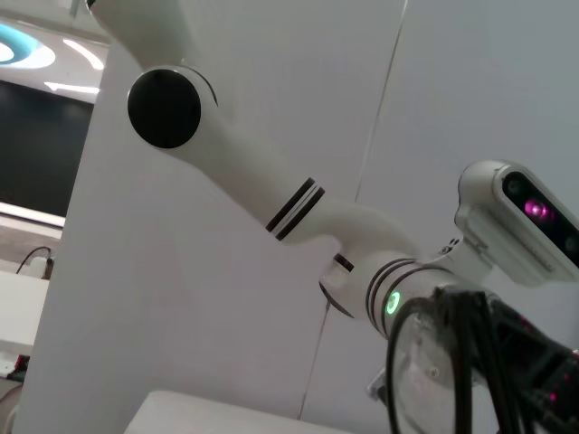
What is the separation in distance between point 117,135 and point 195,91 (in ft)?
1.186

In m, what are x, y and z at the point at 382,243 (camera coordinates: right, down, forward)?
(0.073, 0.021, 0.459)

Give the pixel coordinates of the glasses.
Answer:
[434, 363]

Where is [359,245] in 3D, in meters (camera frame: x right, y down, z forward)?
(0.054, 0.023, 0.462)

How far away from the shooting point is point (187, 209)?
2.371ft

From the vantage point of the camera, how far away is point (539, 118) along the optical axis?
0.748m

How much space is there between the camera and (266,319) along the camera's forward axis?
0.729 metres

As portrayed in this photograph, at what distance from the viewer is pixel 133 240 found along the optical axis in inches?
28.31

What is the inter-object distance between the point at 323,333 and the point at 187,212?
0.242 meters

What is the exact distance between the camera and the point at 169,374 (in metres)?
0.721

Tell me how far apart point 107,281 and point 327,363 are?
309 mm

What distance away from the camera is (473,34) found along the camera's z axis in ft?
2.444

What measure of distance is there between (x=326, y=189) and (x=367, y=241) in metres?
0.280

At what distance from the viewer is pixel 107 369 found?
2.350 ft

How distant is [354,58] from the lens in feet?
2.412
